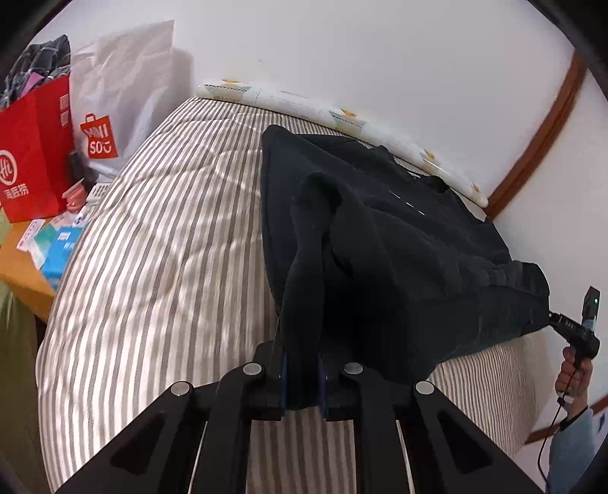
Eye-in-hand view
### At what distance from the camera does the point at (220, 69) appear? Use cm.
roughly 33 centimetres

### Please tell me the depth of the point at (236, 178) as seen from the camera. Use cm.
roughly 23 centimetres

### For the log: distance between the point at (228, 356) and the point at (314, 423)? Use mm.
roughly 69 millimetres

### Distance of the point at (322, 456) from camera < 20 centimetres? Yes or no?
yes

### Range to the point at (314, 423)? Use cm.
roughly 12 centimetres

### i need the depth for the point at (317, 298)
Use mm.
roughly 99 millimetres

